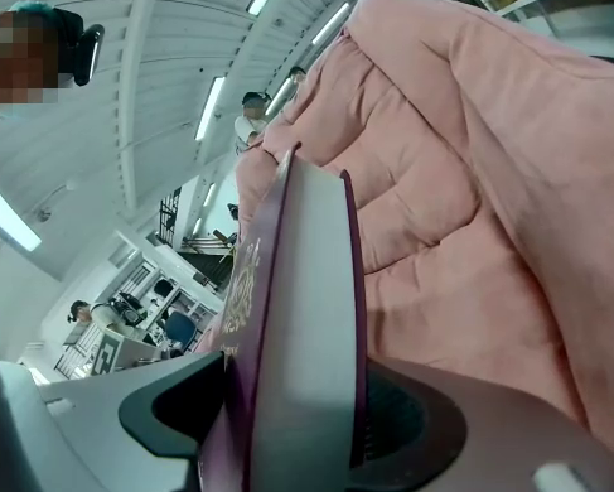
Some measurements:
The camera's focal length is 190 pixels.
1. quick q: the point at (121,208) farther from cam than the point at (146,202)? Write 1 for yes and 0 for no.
0
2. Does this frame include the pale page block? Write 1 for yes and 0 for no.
1
